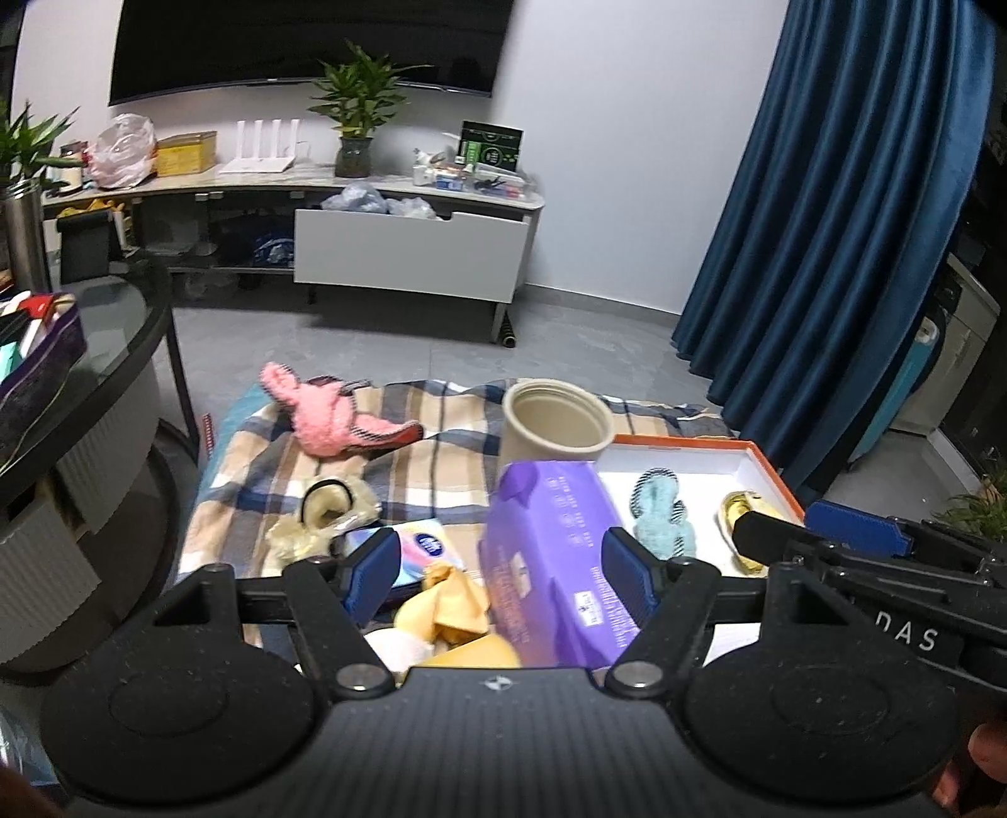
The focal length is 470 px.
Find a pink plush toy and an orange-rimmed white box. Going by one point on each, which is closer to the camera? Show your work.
Pink plush toy: pixel (333, 418), depth ≈ 39.5 cm
Orange-rimmed white box: pixel (749, 453), depth ≈ 48.4 cm
Compare the depths: 39.5 < 48.4
Closer to the camera: pink plush toy
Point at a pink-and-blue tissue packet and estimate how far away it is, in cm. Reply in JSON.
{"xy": [428, 544], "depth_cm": 33.2}
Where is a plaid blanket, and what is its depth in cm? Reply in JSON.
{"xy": [252, 491], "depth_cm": 35.8}
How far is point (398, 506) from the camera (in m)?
0.391
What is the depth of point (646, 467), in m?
0.474
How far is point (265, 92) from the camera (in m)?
1.106
